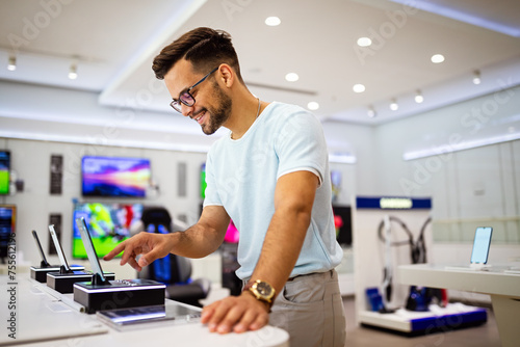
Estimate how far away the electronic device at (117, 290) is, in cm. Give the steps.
Edge pixels: (76, 222), (165, 296)
True size ~ 31.0 cm
Apparent size = sqrt((165 - 76)**2 + (296 - 222)**2) = 116 px
Focal length ~ 450 px
Distance = focal length * true size / apparent size = 450 * 31.0 / 116 = 120.3 cm
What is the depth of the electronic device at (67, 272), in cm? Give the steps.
Edge pixels: (48, 227), (114, 279)
True size ~ 29.7 cm
Apparent size = sqrt((114 - 48)**2 + (279 - 227)**2) = 84 px
Distance = focal length * true size / apparent size = 450 * 29.7 / 84 = 159.1 cm
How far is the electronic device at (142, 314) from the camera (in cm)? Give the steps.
Edge pixels: (101, 321), (198, 308)
True size ~ 22.8 cm
Apparent size = sqrt((198 - 101)**2 + (321 - 308)**2) = 98 px
Distance = focal length * true size / apparent size = 450 * 22.8 / 98 = 104.7 cm
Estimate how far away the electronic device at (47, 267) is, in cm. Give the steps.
Edge pixels: (31, 230), (83, 270)
True size ~ 29.0 cm
Apparent size = sqrt((83 - 31)**2 + (270 - 230)**2) = 66 px
Distance = focal length * true size / apparent size = 450 * 29.0 / 66 = 197.7 cm
